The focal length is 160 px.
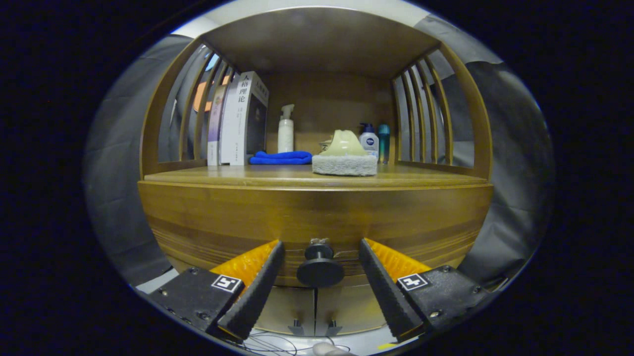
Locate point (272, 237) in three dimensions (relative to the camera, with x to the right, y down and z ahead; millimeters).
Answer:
(-46, 61, 136)

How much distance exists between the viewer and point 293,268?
0.14 metres

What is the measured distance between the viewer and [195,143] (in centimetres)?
26.1

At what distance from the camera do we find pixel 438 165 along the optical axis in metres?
0.28

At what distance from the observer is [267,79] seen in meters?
0.41

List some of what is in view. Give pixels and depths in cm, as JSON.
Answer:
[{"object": "round dark knob", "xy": [320, 267], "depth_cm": 10.2}, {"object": "white pump bottle", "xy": [286, 131], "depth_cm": 41.5}, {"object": "countertop stand books", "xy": [242, 121], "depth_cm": 29.1}, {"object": "folded blue cloth", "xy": [281, 157], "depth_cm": 33.3}]

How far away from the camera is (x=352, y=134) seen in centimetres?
17.0

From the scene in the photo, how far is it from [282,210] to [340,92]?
0.48m

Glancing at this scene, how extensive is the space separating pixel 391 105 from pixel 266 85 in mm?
433

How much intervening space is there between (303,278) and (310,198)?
7.7cm

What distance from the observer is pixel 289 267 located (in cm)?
14.2

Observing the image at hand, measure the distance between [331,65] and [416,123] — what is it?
336 millimetres

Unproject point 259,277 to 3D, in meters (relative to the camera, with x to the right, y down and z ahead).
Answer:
(-0.040, 0.071, 0.078)

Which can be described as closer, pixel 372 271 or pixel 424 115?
pixel 372 271

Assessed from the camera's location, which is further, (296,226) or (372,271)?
(296,226)

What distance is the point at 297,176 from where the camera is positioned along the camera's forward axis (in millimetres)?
152

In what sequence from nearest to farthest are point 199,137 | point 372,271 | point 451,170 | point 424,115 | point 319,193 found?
point 372,271 < point 319,193 < point 451,170 < point 199,137 < point 424,115

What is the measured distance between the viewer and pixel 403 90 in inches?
14.61
